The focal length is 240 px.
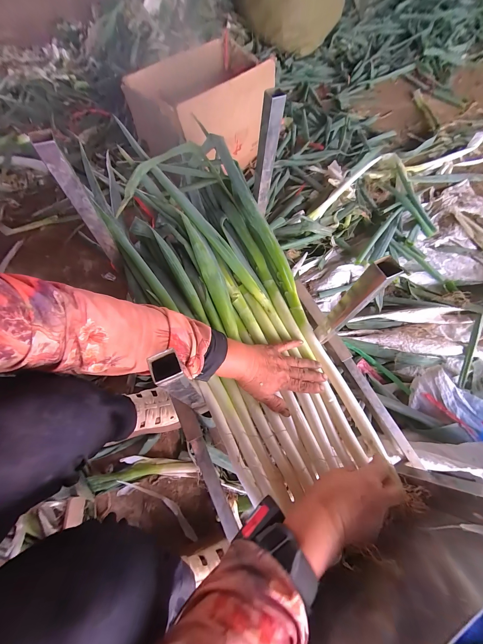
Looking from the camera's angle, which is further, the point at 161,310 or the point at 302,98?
the point at 302,98

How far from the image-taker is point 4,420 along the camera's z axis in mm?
172

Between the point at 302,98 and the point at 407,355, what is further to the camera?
the point at 302,98

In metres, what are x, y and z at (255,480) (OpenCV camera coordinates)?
(0.021, 0.229, 0.338)

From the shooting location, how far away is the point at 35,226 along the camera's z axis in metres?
0.852

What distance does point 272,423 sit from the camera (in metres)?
0.372

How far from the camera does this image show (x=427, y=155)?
0.993 m

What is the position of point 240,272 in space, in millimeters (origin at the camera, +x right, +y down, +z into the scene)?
(-1, -94, 451)

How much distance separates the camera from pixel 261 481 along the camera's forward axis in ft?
1.103

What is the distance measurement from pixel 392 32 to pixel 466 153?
3.650 ft

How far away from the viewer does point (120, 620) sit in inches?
6.19

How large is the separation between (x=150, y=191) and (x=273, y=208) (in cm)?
45.8

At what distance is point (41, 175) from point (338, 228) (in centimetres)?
115.1

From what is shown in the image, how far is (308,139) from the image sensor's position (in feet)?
3.227

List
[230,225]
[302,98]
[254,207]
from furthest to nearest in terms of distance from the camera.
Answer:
[302,98] → [230,225] → [254,207]

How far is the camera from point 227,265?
1.529ft

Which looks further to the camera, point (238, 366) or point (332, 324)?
point (332, 324)

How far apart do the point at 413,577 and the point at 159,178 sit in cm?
75.5

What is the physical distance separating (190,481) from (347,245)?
81.3 cm

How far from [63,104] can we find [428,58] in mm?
1867

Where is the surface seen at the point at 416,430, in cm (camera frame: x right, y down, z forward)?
(37.1, 23.0, 49.7)

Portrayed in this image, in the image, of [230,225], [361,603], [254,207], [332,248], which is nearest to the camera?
[361,603]

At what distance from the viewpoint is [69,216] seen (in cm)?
85.2
